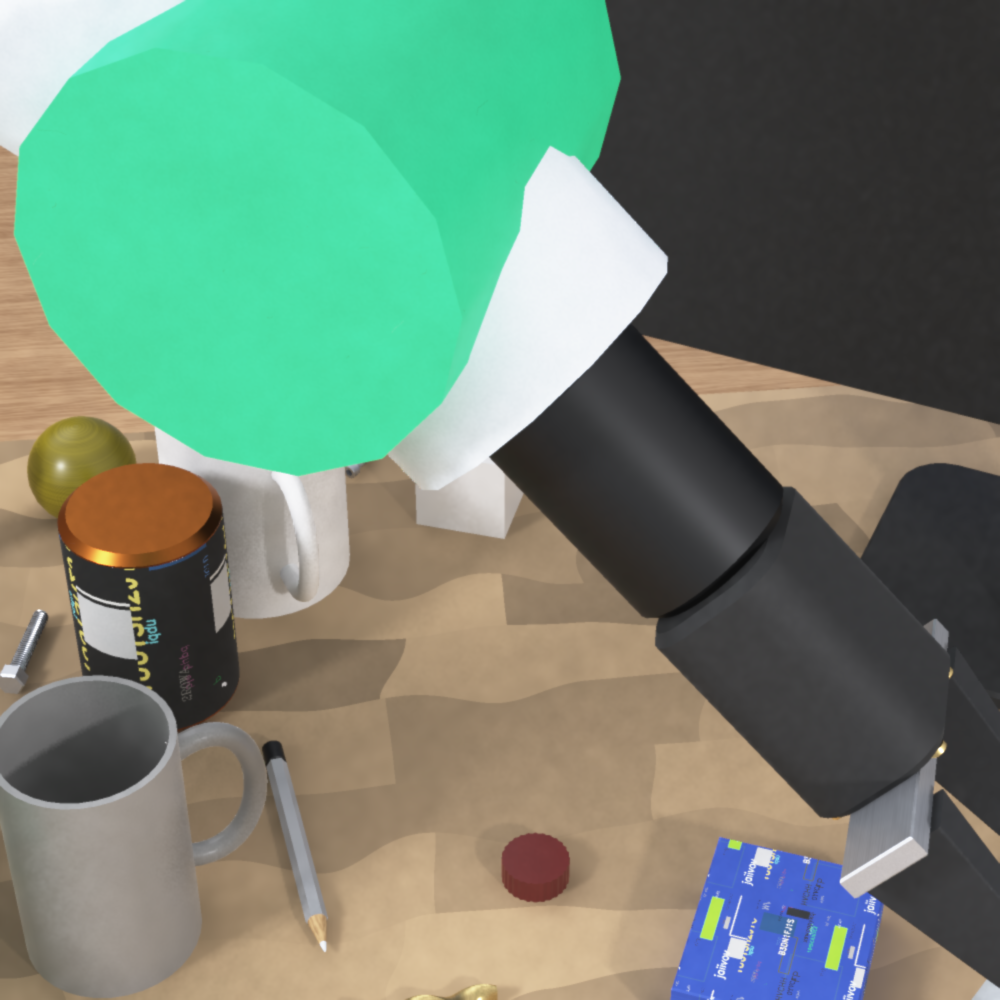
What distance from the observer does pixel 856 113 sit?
954 millimetres

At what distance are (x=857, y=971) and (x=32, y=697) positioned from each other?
35.0 cm

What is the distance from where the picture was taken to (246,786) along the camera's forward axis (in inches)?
35.23

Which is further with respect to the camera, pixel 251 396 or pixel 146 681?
pixel 146 681

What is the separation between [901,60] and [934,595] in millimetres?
278

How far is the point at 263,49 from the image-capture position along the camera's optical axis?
16.27 inches

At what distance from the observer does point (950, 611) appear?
1.054 metres

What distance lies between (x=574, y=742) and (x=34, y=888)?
10.61 inches

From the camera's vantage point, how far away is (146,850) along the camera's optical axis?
2.754ft

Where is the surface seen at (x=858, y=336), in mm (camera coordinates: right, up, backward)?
(172, 79, -1022)

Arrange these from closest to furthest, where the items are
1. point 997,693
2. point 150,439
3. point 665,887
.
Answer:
point 665,887 → point 997,693 → point 150,439

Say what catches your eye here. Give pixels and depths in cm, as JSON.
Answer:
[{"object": "ball", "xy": [74, 458], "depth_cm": 108.7}, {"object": "can", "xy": [153, 585], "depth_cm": 94.1}]

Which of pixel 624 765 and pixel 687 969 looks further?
pixel 624 765

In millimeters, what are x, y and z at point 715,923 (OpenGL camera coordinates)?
(89, -174, -876)

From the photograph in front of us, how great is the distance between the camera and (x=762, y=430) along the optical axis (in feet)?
3.902

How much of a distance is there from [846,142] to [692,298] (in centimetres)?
12.3

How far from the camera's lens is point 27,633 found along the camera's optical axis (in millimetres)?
1042

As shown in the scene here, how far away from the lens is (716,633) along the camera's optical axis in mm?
485
